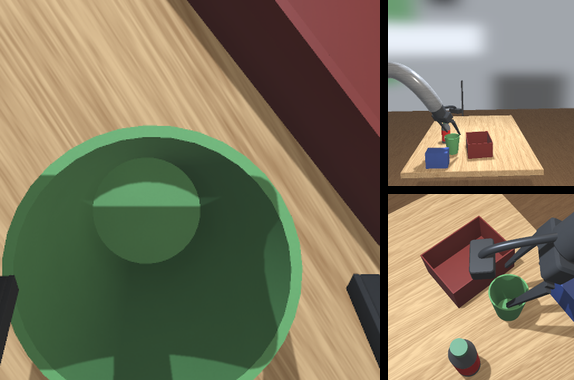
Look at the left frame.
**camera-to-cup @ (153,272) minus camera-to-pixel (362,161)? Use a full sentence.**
Along the optical axis, the cup @ (153,272) lies beyond pixel (362,161) by 3.8 cm.

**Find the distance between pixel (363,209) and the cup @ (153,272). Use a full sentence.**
In the real scene, pixel (363,209) and the cup @ (153,272) are separated by 9.6 cm, point to point.

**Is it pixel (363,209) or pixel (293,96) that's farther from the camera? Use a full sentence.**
Of pixel (363,209) and pixel (293,96), the more distant from the viewpoint is pixel (363,209).

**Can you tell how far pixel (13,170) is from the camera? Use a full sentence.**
The estimated depth of pixel (13,170) from the camera is 19.7 cm.

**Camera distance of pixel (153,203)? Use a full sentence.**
The depth of pixel (153,203) is 20.3 cm.

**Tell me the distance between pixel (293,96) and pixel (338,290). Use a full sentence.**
Between pixel (293,96) and pixel (338,290), the distance is 10.5 cm.

